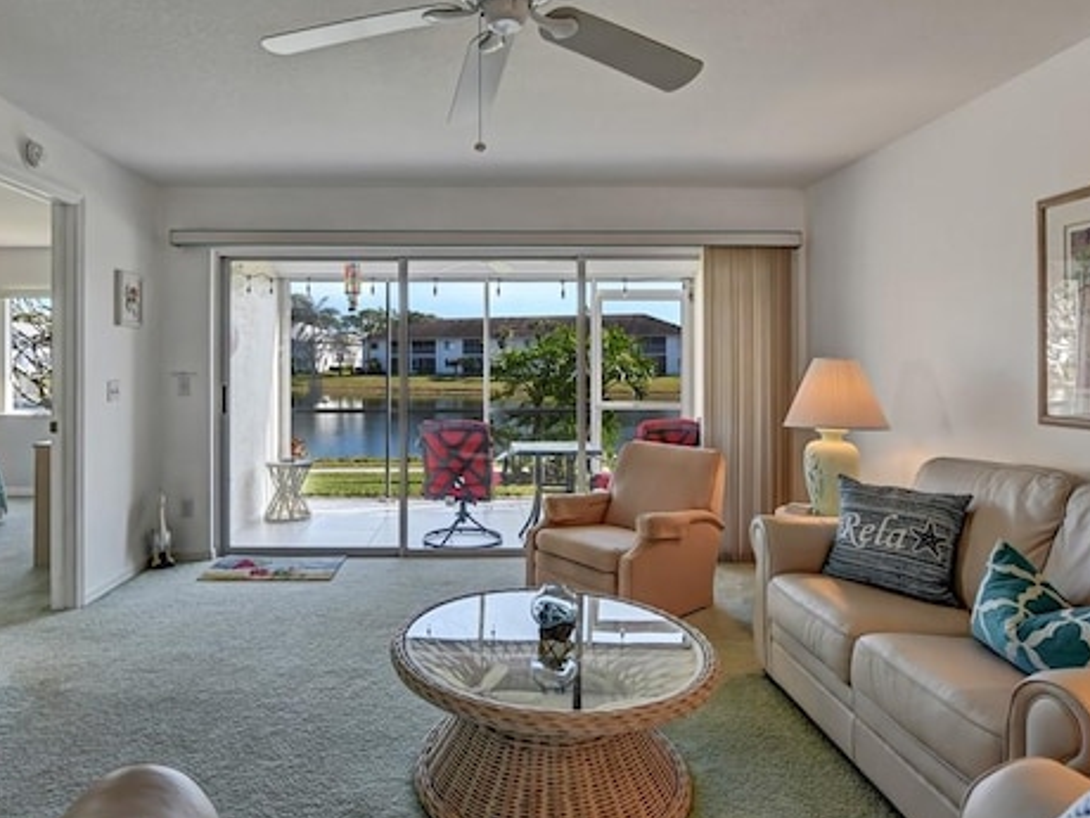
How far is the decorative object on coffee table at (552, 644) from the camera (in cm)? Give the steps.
Endpoints: (555, 584), (551, 691)
Physical size ≈ 33.5 cm
Size in pixels = √((555 - 551)² + (691 - 584)²) = 107 px
Focal length ≈ 770 px
Depth = focal length · physical size / size in pixels = 770 · 33.5 / 107 = 241.1 cm
